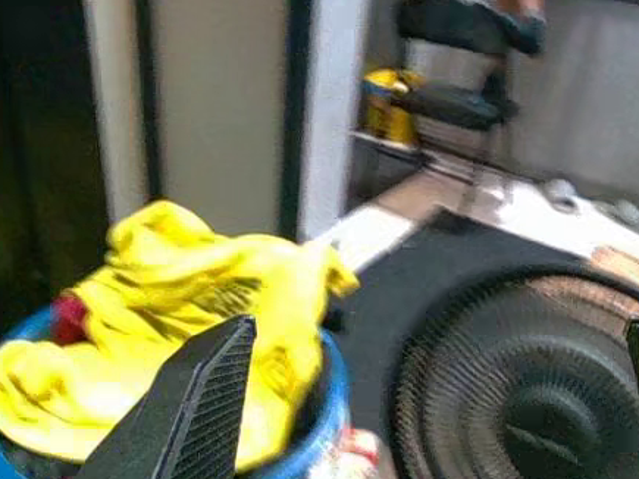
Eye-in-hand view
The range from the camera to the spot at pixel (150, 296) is 60 cm.
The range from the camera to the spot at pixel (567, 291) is 52 cm.
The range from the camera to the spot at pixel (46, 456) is 49 cm.
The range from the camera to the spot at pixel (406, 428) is 62 cm.
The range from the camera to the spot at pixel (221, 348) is 10 cm.
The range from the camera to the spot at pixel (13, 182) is 60 cm.
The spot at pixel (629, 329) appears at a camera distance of 10 cm.
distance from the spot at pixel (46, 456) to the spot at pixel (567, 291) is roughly 46 cm
